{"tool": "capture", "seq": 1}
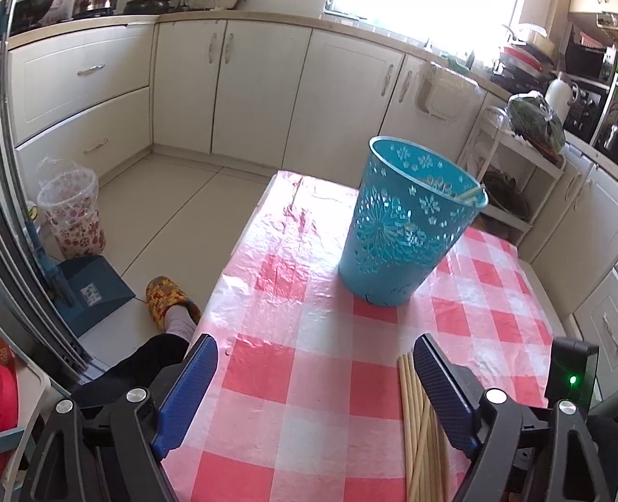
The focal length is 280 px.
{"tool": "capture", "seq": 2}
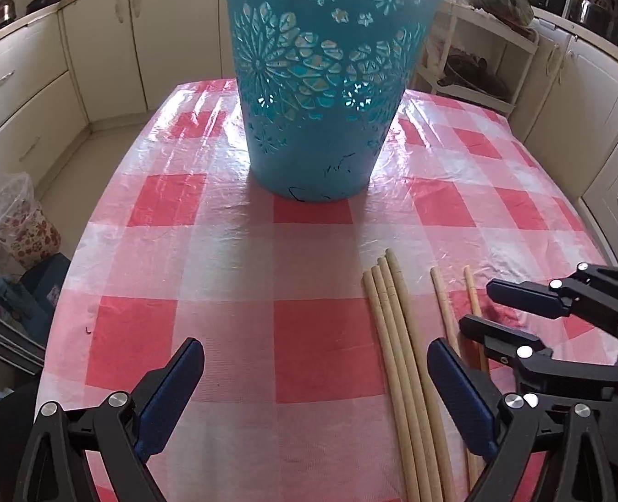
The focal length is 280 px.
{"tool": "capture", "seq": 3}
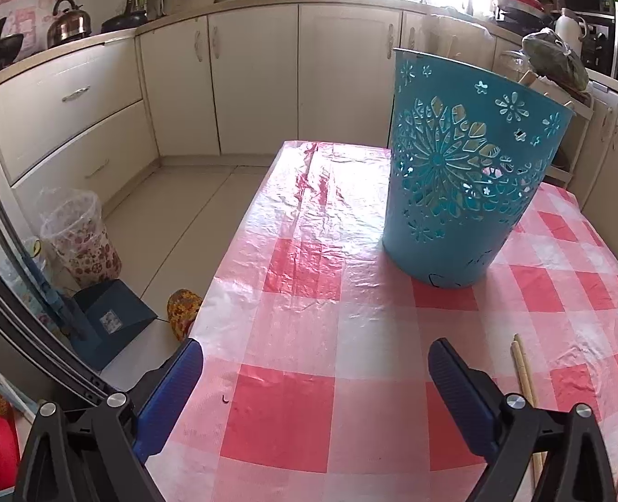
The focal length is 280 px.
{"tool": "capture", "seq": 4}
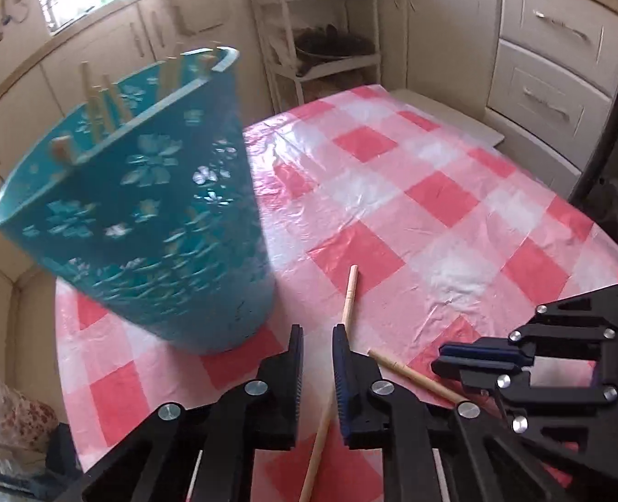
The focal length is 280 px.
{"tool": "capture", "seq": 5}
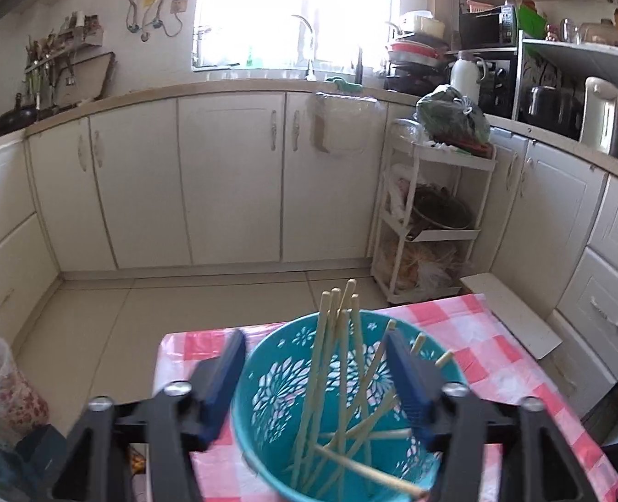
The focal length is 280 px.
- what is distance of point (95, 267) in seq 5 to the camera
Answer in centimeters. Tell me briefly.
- 102.4 cm, roughly.
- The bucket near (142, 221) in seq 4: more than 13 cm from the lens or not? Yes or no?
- no
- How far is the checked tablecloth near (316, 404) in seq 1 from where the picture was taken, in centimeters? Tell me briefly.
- 21.4 cm, roughly.
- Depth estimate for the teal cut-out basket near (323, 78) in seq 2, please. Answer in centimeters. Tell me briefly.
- Maybe 12.2 cm.
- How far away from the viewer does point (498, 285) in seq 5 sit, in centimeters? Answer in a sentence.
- It's 78.1 cm away.
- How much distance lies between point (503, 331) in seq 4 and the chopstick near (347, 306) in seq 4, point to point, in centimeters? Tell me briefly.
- approx 11.8 cm
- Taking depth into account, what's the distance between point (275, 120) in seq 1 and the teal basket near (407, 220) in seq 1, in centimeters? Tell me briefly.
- Approximately 108.8 cm.
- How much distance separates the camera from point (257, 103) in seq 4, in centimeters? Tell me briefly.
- Looks like 101.6 cm.
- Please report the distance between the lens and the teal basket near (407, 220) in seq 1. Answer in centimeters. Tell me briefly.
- About 23.4 cm from the camera.
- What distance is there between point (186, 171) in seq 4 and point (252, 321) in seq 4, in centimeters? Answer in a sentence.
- It's about 11.6 cm.
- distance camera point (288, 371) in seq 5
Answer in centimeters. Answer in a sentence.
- The depth is 18.4 cm.
